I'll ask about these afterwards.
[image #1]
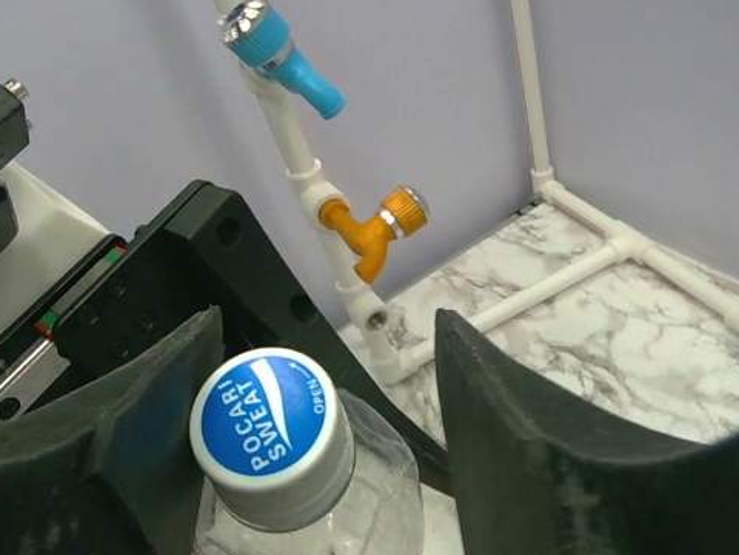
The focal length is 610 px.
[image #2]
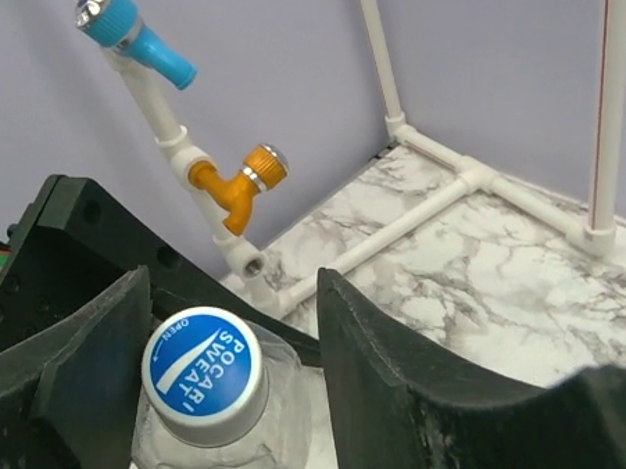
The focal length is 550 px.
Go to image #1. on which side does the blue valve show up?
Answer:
left
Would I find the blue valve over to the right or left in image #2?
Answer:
left
